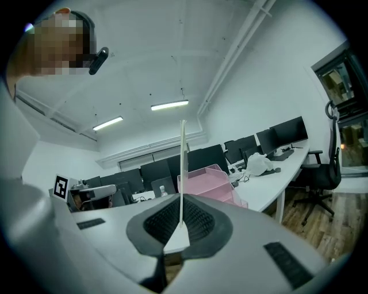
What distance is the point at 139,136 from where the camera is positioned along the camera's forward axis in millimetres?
3465

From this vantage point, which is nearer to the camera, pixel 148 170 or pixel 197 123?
pixel 148 170

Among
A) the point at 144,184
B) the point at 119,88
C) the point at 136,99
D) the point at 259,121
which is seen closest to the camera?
the point at 144,184

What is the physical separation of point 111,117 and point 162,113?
206.2 cm

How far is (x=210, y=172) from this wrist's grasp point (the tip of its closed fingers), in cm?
50.9

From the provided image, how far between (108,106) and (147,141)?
197.0cm

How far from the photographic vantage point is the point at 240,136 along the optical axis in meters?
2.23

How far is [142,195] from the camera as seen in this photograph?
1.15 metres

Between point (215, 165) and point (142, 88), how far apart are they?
2.80 meters

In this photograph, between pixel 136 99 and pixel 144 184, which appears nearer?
pixel 144 184

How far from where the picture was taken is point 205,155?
0.77 meters

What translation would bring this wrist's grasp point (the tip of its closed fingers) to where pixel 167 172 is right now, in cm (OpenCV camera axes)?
(-20.5, 26.2, 97.8)

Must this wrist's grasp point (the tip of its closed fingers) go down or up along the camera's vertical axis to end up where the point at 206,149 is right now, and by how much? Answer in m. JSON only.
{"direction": "up", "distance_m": 0.045}

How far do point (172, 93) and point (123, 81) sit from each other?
5.181ft

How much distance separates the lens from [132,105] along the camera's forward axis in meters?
2.55

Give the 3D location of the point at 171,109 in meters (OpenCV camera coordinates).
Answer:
(-0.531, -1.655, 3.490)

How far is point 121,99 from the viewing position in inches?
83.78

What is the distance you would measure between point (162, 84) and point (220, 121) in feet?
7.45

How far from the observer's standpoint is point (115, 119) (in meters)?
2.11

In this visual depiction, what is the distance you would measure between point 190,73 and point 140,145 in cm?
311.5

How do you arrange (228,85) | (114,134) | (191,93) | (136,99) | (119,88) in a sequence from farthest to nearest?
(114,134) > (191,93) > (136,99) > (228,85) > (119,88)

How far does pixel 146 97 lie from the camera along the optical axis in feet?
8.07

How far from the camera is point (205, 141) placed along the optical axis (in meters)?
4.12

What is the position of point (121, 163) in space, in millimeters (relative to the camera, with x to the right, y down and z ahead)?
(-2923, 706, 3479)

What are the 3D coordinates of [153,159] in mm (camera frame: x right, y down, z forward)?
(-1394, 507, 3777)

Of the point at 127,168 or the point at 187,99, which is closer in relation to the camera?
the point at 187,99

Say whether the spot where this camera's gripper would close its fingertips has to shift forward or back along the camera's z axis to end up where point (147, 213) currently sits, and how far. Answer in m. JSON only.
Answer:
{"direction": "back", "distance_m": 0.042}
